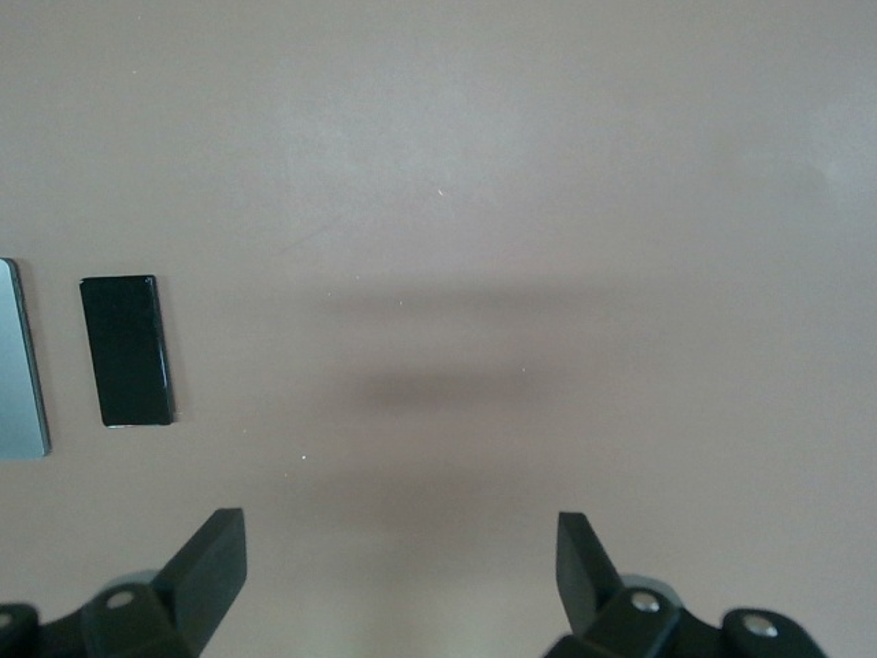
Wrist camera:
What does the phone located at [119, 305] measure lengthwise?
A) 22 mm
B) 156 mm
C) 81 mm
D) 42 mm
B) 156 mm
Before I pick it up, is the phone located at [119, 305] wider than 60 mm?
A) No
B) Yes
B) Yes
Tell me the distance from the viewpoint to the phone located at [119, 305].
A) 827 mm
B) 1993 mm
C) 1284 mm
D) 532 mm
D) 532 mm
